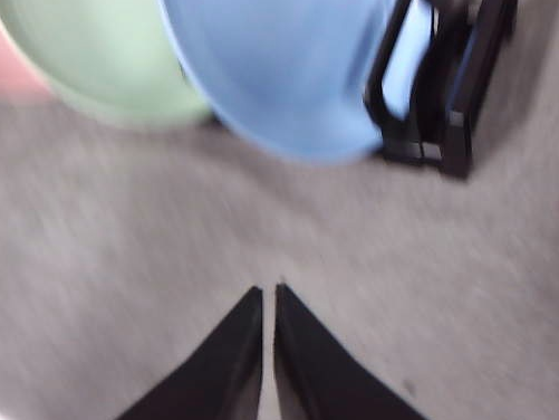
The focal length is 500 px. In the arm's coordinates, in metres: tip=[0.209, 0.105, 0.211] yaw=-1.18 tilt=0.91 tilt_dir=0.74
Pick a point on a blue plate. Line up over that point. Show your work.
Blue plate: at (280, 27)
Where the gripper would land: (400, 380)
Error right in the picture ≈ -0.038 m
Error up in the picture ≈ 0.194 m
Picture right, in the arm's axes = (cos(yaw), sin(yaw)) = (cos(-1.18), sin(-1.18)) = (0.381, -0.925)
Picture up, in the arm's axes = (-sin(yaw), cos(yaw)) = (0.925, 0.381)
Move = error right * picture right + error up * picture up = -0.038 * (0.381, -0.925) + 0.194 * (0.925, 0.381) = (0.165, 0.109) m
New position = tip + move = (0.209, 0.105) + (0.165, 0.109) = (0.374, 0.214) m
Length of the move = sqrt(0.165^2 + 0.109^2) = 0.198 m
Lined up already (within 0.02 m)? 0.198 >= 0.02, so no
